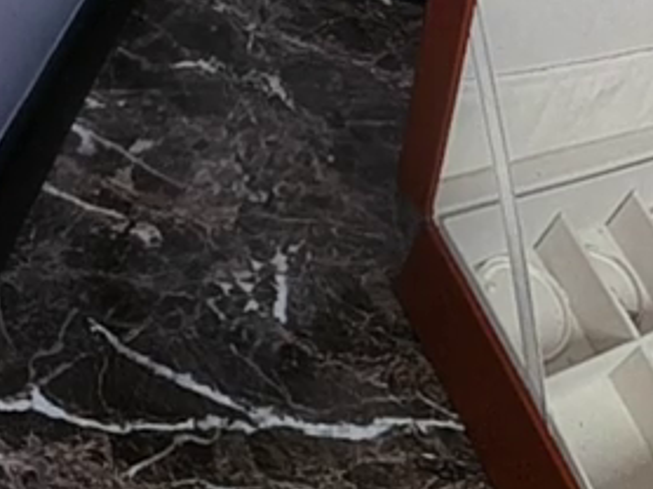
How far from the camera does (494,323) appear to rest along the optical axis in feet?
1.11

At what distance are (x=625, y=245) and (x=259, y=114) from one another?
22.3 centimetres

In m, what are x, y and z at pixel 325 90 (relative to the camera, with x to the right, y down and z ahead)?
(-0.001, -0.092, 0.477)

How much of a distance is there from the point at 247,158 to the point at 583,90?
0.18 metres

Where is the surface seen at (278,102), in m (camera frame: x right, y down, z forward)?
(-0.028, -0.082, 0.463)

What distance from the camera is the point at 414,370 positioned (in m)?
0.39

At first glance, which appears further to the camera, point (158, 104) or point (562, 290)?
point (158, 104)

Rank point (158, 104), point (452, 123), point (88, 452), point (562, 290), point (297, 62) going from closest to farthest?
point (88, 452), point (452, 123), point (562, 290), point (158, 104), point (297, 62)

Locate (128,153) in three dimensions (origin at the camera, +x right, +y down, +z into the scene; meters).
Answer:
(-0.106, -0.047, 0.420)

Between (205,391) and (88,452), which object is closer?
(88,452)

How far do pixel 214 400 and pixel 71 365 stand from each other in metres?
0.07

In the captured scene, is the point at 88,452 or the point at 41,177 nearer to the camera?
the point at 88,452

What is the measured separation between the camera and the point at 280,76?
47.6 cm

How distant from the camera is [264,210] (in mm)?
419

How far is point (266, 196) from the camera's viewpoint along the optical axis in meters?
0.42

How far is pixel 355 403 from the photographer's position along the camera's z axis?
369mm

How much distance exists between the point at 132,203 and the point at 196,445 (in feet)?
0.43

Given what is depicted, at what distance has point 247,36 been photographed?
0.49 m

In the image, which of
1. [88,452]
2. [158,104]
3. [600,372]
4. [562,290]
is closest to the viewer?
[88,452]

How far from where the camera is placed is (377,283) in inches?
16.05

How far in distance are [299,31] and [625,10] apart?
21.8cm

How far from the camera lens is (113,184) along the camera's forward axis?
407mm

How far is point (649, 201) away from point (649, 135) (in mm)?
47
